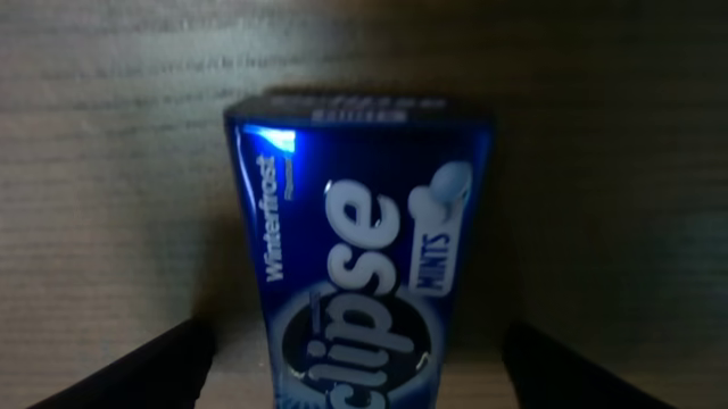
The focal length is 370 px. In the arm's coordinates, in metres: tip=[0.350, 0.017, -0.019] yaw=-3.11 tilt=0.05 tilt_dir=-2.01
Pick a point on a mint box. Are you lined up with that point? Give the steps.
Mint box: at (362, 261)
Where the gripper would land: (362, 322)
Offset right in the image ≈ -0.001 m
Offset up in the image ≈ 0.038 m
Image right, in the arm's axes = (cos(yaw), sin(yaw)) = (cos(-3.11), sin(-3.11)) = (-1.000, -0.032)
Image up, in the arm's axes = (-sin(yaw), cos(yaw)) = (0.032, -1.000)
Move = offset right × image right + offset up × image up = -0.001 × (-1.000, -0.032) + 0.038 × (0.032, -1.000) = (0.002, -0.038) m
Target = tip + move = (0.350, 0.017) + (0.002, -0.038) = (0.352, -0.021) m
Distance to move = √(0.002² + (-0.038)²) = 0.038 m
Lined up (within 0.02 m)? 0.038 ≥ 0.02, so no
